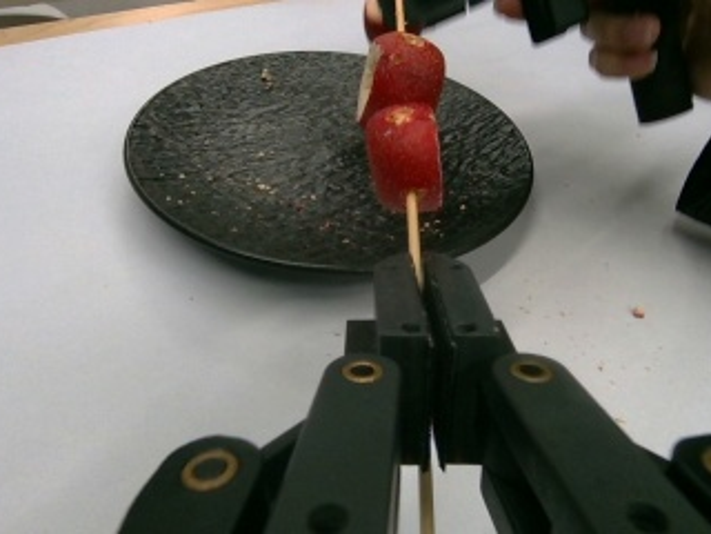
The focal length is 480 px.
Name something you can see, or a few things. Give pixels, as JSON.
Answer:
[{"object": "wooden skewer", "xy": [414, 228]}]

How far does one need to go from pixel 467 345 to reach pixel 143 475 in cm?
12.4

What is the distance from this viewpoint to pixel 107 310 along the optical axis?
0.633ft

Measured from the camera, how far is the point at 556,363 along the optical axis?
0.07m

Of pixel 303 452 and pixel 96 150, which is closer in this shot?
pixel 303 452

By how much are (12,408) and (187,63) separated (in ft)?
0.90

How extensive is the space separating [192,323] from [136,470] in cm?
5.7

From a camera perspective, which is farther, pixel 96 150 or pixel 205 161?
pixel 96 150

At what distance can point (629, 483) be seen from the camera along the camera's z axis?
0.05 m

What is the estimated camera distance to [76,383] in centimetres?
17.0

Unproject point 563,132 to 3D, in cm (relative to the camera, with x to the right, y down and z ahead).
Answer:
(14.3, -9.3, 32.7)

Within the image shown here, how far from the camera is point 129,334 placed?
185 millimetres

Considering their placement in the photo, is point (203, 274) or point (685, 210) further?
point (685, 210)

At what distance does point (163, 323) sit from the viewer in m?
0.19

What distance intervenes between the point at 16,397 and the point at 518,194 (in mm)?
220

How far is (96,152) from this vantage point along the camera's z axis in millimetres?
268

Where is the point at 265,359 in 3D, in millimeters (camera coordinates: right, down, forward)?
(-34, 35, 182)

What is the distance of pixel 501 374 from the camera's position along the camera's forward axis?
67mm
